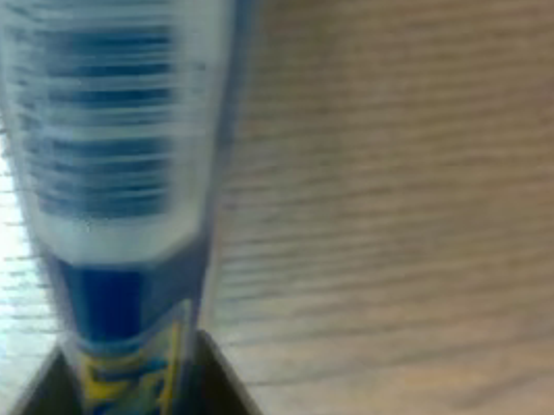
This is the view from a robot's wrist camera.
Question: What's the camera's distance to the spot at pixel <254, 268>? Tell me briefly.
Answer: The camera is 19.9 cm from the spot at pixel <254, 268>.

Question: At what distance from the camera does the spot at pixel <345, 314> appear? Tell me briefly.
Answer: Roughly 21.5 cm from the viewpoint.

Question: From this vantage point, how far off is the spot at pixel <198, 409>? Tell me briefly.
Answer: Roughly 7.2 cm.

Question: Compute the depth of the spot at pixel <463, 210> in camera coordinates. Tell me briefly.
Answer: 20.2 cm or so.

